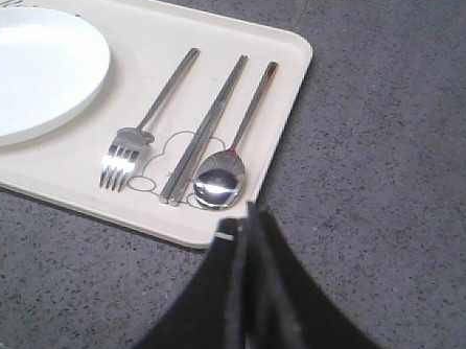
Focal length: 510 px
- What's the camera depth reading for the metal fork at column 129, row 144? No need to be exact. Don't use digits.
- Forty centimetres
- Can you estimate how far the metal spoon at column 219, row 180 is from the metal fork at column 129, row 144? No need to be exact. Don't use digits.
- Eight centimetres
